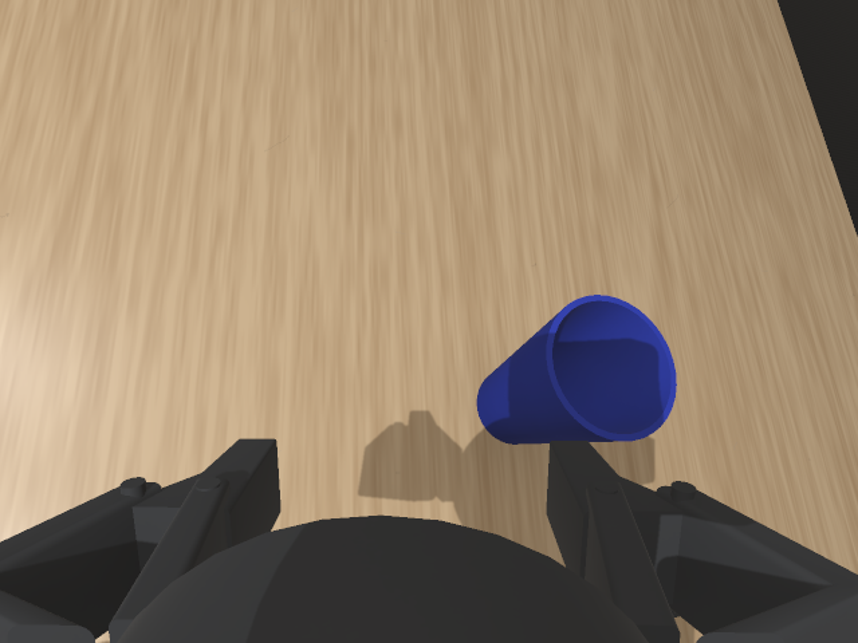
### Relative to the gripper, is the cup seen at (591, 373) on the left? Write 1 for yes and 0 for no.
0

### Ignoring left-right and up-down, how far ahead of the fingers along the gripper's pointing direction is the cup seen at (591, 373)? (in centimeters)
The cup seen at (591, 373) is 15.7 cm ahead.

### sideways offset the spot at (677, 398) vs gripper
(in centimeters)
Looks like 17.4 cm to the right.

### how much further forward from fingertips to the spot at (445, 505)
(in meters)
Around 0.146 m to go.

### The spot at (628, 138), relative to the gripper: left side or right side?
Should be right.

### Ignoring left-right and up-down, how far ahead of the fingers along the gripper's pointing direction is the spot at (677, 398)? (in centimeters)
Around 22.9 cm to go.

